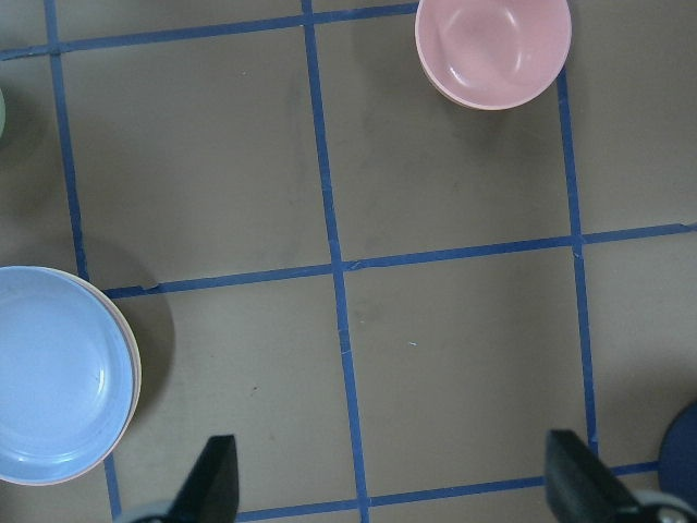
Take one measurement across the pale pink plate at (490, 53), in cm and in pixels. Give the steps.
Physical span ≈ 12.9 cm
Edge pixels: (419, 55), (566, 55)
Apparent span = 566 − 419 = 147 px
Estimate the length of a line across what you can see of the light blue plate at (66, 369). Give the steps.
Physical span ≈ 18.9 cm
Edge pixels: (66, 278), (66, 478)
Apparent span = 478 − 278 = 200 px
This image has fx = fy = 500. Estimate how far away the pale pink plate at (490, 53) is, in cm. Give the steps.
Distance from the camera = focal length × physical span / apparent span = 500 × 12.9 / 147 = 43.9 cm
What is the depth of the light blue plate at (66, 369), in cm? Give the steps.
Distance from the camera = focal length × physical span / apparent span = 500 × 18.9 / 200 = 47.2 cm
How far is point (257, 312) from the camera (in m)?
0.494
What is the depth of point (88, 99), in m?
0.482
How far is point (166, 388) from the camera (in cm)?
49.6
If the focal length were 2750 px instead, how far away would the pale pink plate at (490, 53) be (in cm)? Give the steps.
Distance from the camera = focal length × physical span / apparent span = 2750 × 12.9 / 147 = 241.3 cm
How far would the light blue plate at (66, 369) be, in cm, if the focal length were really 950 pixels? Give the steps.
Distance from the camera = focal length × physical span / apparent span = 950 × 18.9 / 200 = 89.8 cm
